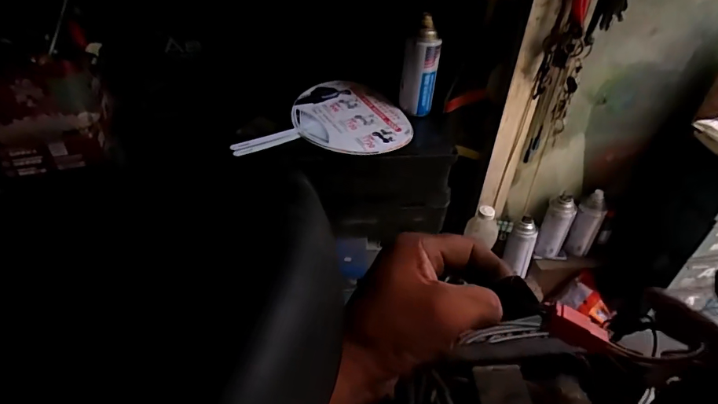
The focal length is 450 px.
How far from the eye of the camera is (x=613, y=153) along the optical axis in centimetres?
96.3

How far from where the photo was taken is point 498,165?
0.895m

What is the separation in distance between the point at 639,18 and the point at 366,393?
0.837 m

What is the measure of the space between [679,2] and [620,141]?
0.277m

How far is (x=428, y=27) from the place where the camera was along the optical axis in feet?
2.570

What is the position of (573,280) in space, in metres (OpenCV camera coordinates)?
(0.512, 0.187, 1.069)

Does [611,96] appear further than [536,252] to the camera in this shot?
No

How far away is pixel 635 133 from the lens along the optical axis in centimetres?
95.4

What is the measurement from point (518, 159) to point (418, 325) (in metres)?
0.715

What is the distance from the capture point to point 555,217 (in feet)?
3.198

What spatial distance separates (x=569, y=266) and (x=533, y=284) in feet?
0.313

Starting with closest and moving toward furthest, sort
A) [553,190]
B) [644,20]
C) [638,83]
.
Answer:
[644,20], [638,83], [553,190]

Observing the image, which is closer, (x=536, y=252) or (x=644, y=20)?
(x=644, y=20)

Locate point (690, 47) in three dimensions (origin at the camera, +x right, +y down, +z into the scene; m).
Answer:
(0.633, -0.294, 0.852)

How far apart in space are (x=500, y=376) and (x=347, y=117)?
0.587 meters

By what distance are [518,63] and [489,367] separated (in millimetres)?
584

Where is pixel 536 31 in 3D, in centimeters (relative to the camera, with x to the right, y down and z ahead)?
(29.4, -28.2, 73.7)

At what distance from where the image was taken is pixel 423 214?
86.3 centimetres

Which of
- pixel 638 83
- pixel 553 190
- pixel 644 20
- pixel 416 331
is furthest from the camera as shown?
pixel 553 190

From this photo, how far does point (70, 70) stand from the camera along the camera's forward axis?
85.7 cm

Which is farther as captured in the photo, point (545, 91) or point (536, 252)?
point (536, 252)

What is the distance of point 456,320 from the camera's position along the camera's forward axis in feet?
0.843

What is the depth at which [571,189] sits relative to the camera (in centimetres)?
98.7
